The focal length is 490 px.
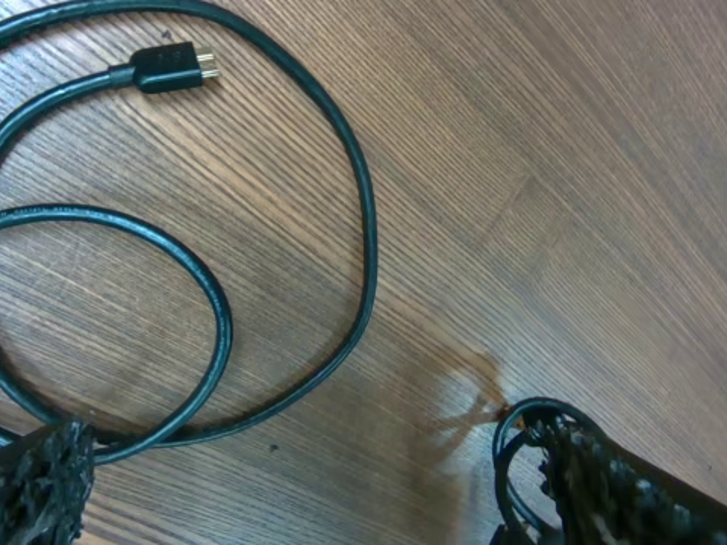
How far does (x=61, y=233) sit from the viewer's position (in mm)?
160

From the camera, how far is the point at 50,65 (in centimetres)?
15.1

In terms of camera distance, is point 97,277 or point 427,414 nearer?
point 97,277

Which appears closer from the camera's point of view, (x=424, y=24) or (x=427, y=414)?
(x=424, y=24)

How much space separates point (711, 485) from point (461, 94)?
13.47 inches

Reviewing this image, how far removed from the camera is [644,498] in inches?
2.91

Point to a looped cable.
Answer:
[370, 249]

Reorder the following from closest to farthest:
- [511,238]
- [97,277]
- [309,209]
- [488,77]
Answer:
[97,277], [309,209], [488,77], [511,238]

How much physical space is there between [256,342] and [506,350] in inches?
5.19

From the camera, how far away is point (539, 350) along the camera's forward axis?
10.55 inches

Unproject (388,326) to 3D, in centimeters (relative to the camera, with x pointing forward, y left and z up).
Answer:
(22.3, -1.1, -2.4)

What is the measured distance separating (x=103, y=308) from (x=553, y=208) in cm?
21.3

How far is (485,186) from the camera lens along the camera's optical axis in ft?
0.771

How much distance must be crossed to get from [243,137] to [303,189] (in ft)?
0.102

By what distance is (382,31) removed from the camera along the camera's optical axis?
0.656 feet

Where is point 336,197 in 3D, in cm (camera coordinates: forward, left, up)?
(20.3, 1.1, 3.1)

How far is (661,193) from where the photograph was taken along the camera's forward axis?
0.291 meters

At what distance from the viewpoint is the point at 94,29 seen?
155 millimetres
